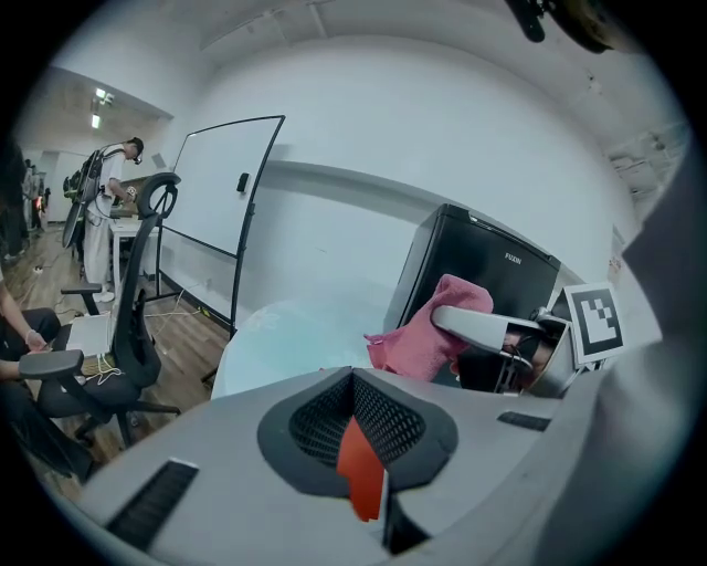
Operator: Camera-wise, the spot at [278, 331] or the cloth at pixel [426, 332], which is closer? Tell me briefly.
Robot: The cloth at pixel [426, 332] is nearer the lens.
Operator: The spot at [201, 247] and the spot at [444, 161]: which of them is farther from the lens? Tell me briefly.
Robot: the spot at [201, 247]
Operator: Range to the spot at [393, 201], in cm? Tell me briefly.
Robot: The camera is 92.3 cm from the spot at [393, 201].
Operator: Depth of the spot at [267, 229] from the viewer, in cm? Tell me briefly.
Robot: I'd estimate 108.6 cm.
